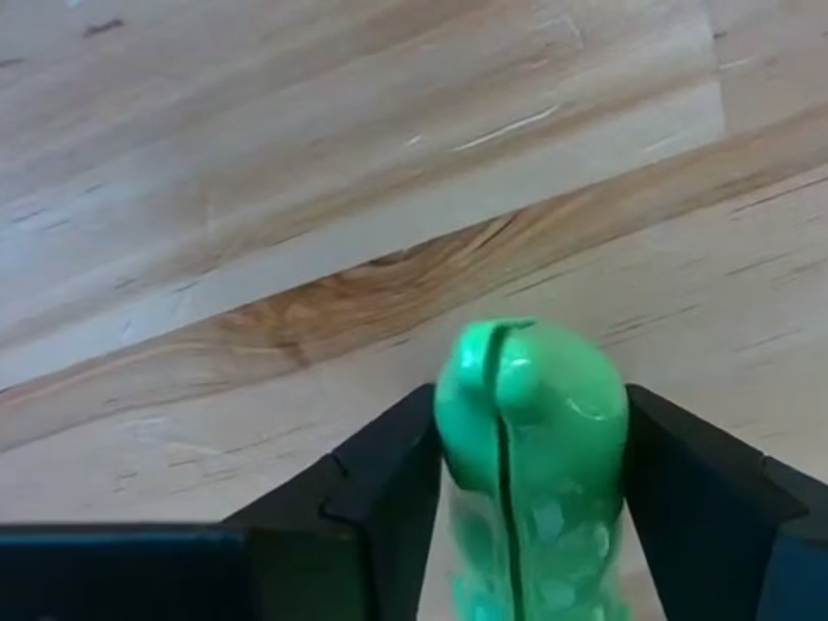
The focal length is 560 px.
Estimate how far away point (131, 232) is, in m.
0.09
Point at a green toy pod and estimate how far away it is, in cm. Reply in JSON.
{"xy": [530, 407], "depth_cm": 8.0}
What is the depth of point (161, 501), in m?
0.12
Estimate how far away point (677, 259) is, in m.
0.10
